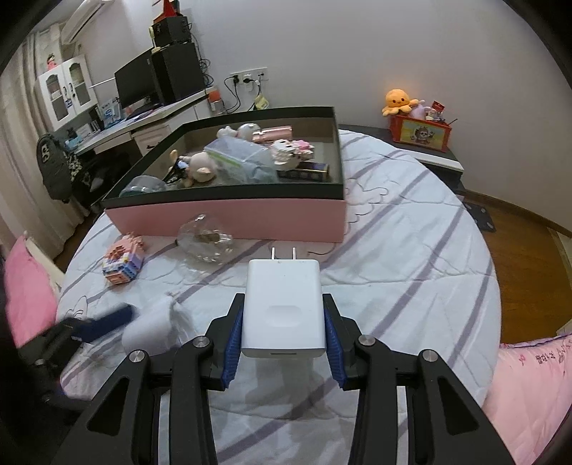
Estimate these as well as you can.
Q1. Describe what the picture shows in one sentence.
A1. A robot gripper with blue-sided fingers is around a white object with two metal prongs, above a striped cloth-covered surface with a pink and dark bin of assorted items, in a room with a desk.

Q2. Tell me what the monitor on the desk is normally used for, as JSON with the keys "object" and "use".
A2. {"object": "monitor", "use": "displaying images and text from a computer"}

Q3. The white charger plug seen at 284,308 and the pink block toy seen at 123,259: which of them is farther from the lens? Reply in plain English.
A3. The pink block toy lies farther out.

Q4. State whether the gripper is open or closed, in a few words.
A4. Partly open, around an object

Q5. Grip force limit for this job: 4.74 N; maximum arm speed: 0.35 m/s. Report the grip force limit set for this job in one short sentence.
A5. The grip force limit is 4.74 N.

Q6. Tell me if the pink box seen at 229,215 is nearer to the camera than 11 centimeters.
A6. Nope

Q7. need distance the point at 345,381 to the monitor seen at 139,82
Reply in plain English.
A7. I get 183.7 centimeters.

Q8. From the camera's point of view, is the point at 374,411 or the monitor seen at 139,82 farther away? Reply in plain English.
A8. The monitor seen at 139,82 sits farther back.

